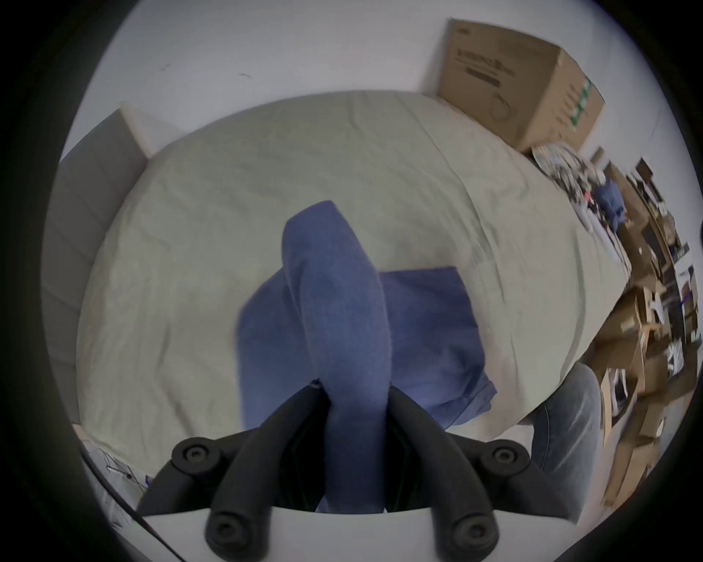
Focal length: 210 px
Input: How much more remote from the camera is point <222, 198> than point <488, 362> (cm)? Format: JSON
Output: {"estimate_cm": 12.5}
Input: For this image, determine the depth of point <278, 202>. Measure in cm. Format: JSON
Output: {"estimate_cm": 32.0}
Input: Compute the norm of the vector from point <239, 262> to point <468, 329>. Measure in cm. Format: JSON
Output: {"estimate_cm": 31.3}
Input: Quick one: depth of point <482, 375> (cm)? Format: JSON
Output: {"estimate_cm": 18.6}
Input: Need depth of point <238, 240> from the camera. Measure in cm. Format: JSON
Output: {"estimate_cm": 28.6}
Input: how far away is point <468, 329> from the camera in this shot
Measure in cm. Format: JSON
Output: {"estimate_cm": 21.4}
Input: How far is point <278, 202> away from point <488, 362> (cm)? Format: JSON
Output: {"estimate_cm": 39.1}
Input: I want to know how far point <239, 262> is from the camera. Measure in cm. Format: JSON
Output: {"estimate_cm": 26.8}
